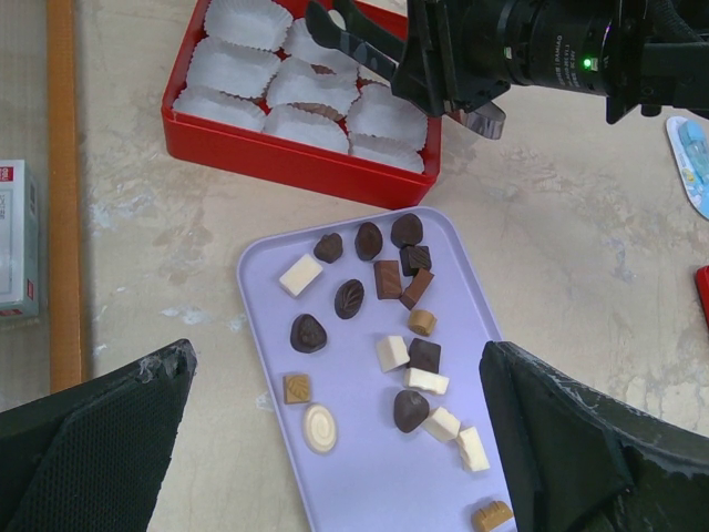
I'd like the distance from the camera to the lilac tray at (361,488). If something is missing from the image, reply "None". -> 375 millimeters
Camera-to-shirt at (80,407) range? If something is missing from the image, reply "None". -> None
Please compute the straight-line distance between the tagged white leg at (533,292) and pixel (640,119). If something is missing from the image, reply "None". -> None
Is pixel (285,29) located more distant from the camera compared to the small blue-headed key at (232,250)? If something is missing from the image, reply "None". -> None
